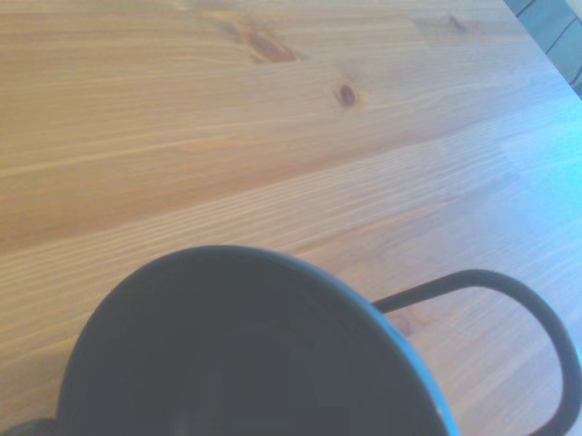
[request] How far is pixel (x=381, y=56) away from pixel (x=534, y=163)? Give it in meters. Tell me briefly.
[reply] About 0.144 meters apart.
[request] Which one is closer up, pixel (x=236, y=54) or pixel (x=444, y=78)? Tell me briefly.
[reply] Pixel (x=236, y=54) sits closer.
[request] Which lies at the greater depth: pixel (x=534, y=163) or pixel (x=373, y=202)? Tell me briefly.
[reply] I'd go with pixel (x=534, y=163).
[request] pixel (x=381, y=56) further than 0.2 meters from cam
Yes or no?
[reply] Yes
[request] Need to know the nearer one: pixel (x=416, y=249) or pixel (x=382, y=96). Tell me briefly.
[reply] The nearer one is pixel (x=416, y=249).
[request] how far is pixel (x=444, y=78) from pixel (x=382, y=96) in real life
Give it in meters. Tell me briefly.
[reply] I get 0.079 meters.
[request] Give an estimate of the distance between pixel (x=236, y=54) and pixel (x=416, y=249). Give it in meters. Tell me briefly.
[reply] Best guess: 0.157 meters.
